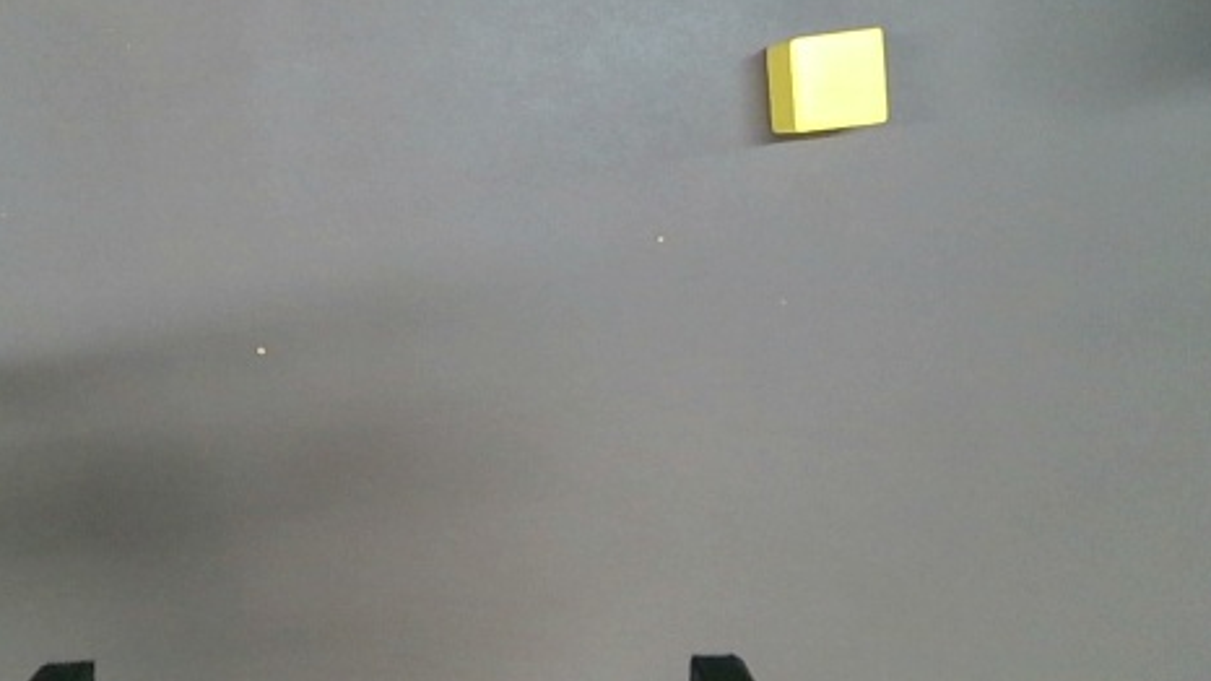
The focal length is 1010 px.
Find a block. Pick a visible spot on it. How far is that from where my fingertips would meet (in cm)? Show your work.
Where the fingertips would meet: at (395, 677), depth ≈ 16.4 cm
Block: at (827, 84), depth ≈ 53.0 cm
Forward = object depth - fingertip depth = 53.0 - 16.4 = 36.6 cm
Right of the fingertips ≈ 20.4 cm
Down from the fingertips ≈ -17.9 cm
Total distance = √(forward² + right² + down²) = √(36.6² + 20.4² + (-17.9)²) = 45.6 cm
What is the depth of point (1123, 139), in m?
0.577
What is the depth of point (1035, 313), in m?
0.594
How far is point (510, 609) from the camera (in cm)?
63.1
